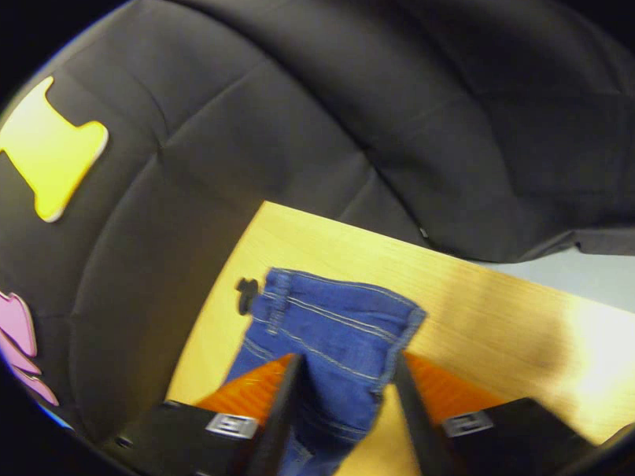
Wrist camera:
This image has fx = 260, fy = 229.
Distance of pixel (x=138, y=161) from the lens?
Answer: 10.5 in
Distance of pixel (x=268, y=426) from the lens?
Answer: 2.3 in
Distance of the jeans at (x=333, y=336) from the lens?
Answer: 5.3 in
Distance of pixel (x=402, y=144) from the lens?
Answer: 16.7 in
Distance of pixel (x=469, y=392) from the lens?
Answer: 2.6 in
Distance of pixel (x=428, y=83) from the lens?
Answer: 11.5 in
